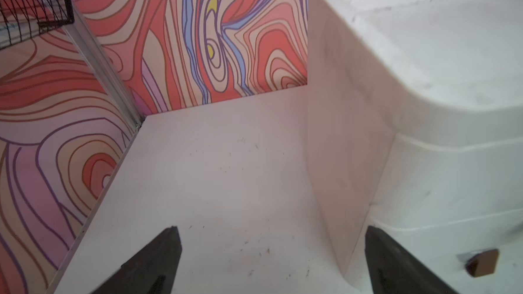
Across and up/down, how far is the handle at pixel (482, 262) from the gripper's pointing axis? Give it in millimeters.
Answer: right: 218 mm / down: 119 mm
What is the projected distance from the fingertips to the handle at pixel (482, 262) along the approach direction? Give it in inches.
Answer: 2.4 in
